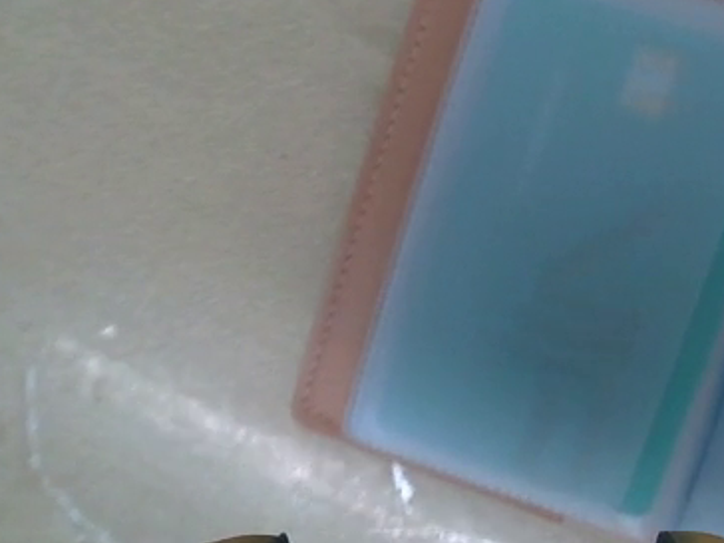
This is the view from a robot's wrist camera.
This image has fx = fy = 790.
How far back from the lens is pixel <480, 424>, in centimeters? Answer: 14.5cm
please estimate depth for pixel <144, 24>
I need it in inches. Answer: 6.4in
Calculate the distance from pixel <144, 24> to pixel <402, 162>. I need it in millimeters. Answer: 59mm
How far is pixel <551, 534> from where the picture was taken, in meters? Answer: 0.152m
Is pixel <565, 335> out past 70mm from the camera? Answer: yes
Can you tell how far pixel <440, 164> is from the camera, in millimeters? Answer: 145mm
